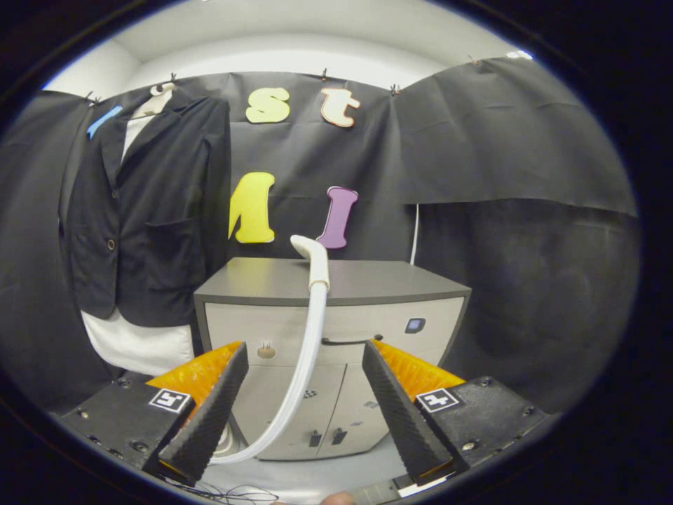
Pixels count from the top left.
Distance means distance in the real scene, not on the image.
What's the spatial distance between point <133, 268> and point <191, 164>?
26.8 cm.
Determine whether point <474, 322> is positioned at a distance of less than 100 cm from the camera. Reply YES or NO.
YES.
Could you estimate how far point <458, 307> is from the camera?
41.6 cm.
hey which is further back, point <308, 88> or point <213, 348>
Point <308, 88>.
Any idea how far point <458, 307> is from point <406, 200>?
66.9 cm.
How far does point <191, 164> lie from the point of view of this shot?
34.5 cm.
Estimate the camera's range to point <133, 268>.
30.6 cm.
